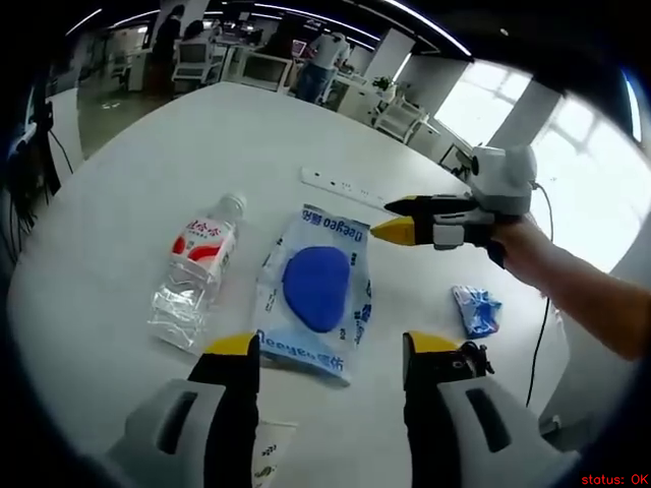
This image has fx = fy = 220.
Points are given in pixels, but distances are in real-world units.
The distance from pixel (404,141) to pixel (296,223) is 2.85 m.
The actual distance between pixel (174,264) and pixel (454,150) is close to 3.36 m.
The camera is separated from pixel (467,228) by 0.19 m.
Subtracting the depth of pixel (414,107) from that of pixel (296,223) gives -2.06 m.
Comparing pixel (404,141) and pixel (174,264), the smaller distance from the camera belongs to pixel (174,264).
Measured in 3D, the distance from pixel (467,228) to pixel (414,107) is 2.99 m.
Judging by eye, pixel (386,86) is 2.54 m from the camera.
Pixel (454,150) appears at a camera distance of 2.55 m.
